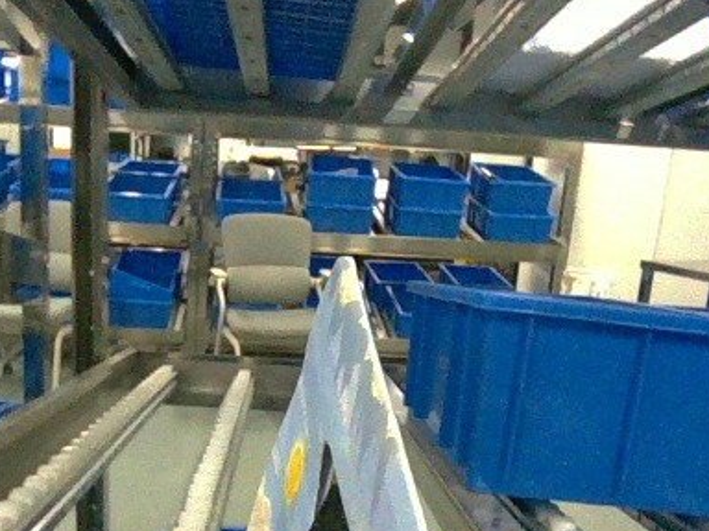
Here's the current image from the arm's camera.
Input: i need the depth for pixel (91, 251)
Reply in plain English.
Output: From where the picture was taken, pixel (91, 251) is about 118.9 centimetres away.
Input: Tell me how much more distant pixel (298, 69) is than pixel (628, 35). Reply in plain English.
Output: Seen from the camera, pixel (298, 69) lies further off than pixel (628, 35) by about 25.8 centimetres.
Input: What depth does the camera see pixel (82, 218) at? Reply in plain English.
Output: Looking through the camera, pixel (82, 218) is about 115.8 centimetres away.
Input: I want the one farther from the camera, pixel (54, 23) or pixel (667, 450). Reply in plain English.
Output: As for pixel (54, 23) and pixel (667, 450), the farther away is pixel (54, 23).
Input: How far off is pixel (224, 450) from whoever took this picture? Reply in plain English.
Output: The range from the camera to pixel (224, 450) is 83.3 centimetres.
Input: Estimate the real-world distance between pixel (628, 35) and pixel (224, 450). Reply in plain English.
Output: The real-world distance between pixel (628, 35) and pixel (224, 450) is approximately 69.1 centimetres.
